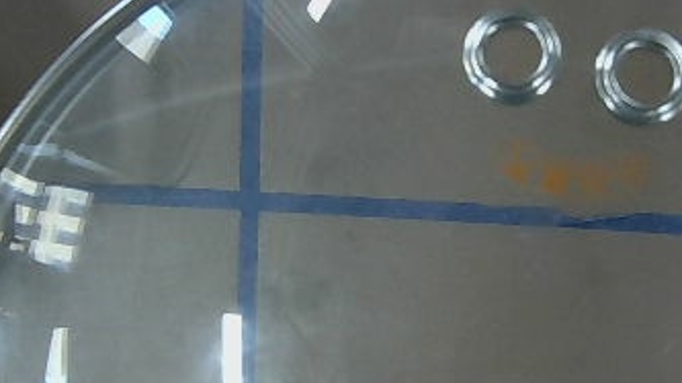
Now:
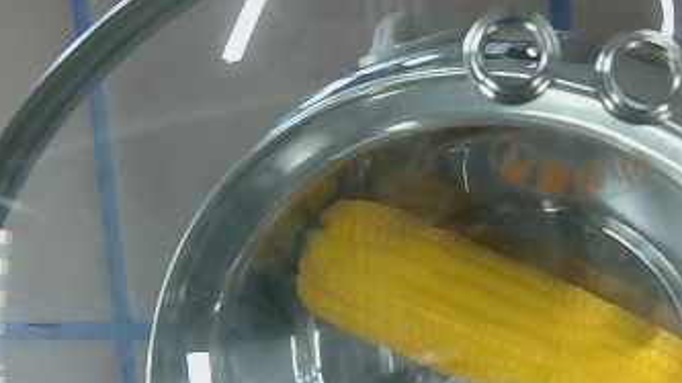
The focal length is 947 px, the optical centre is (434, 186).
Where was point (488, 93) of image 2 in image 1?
moved
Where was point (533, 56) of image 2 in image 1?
moved
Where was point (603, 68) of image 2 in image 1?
moved
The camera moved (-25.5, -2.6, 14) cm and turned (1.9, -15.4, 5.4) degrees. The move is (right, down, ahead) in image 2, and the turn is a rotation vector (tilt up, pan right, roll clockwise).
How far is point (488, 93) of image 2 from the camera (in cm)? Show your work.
Same point in image 1: it moved, so can't triangulate
Estimated depth ~ 24.0 cm
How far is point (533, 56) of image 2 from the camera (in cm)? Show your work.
Same point in image 1: it moved, so can't triangulate
Estimated depth ~ 22.9 cm
